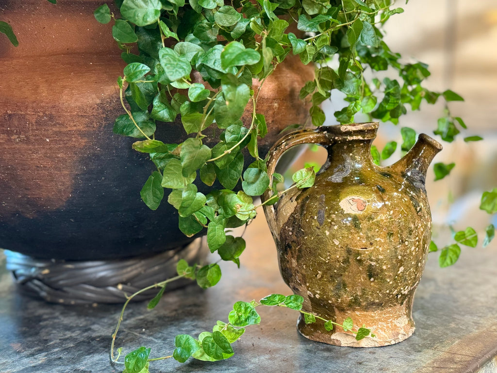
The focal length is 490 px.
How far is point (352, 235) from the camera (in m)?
0.58
